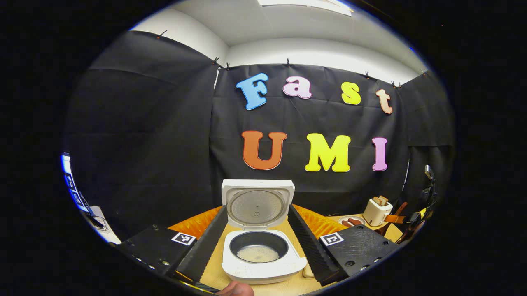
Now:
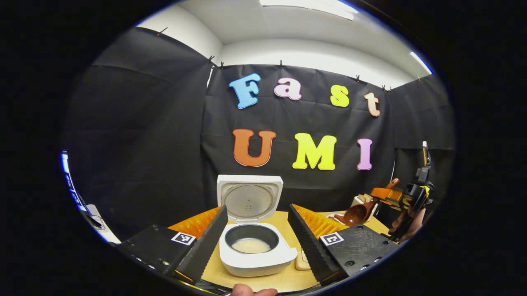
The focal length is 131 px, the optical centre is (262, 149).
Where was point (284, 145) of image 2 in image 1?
[296, 147]
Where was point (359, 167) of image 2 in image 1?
[374, 167]
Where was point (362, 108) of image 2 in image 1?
[374, 105]
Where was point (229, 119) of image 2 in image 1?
[238, 120]
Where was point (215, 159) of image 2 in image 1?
[224, 163]
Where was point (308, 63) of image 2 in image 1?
[316, 61]
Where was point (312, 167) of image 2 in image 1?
[325, 169]
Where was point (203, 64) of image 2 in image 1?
[208, 66]
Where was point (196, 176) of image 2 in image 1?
[205, 180]
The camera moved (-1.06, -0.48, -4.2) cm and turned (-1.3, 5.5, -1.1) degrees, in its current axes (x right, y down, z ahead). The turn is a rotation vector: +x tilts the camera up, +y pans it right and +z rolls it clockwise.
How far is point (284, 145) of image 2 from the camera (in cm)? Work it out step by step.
Match in image 1: (296, 147)
Lens distortion: small
Without the rotation = (296, 147) rotated by (1.3, -5.5, 1.1) degrees = (283, 145)
Shift in x = 283 − 284 = -1 px, too small to triangulate
Estimated depth ≈ 90.9 cm
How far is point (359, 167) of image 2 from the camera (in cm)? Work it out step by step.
Match in image 1: (374, 167)
Lens distortion: too large to triangulate
Estimated depth ≈ 80.5 cm
